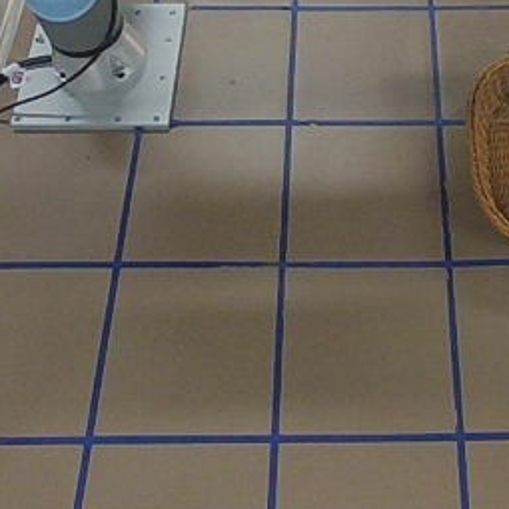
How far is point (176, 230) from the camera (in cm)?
109.3
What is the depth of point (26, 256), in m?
1.071
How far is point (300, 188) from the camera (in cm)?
112.5
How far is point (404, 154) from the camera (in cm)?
115.3
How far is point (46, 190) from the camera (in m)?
1.123
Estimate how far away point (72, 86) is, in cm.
117.6
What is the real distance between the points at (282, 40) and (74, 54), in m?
0.338
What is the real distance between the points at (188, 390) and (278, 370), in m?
0.121
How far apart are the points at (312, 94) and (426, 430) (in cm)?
55.0
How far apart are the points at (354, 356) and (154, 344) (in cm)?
27.4
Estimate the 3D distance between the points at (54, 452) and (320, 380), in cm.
34.8
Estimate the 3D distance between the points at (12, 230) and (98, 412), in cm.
31.0
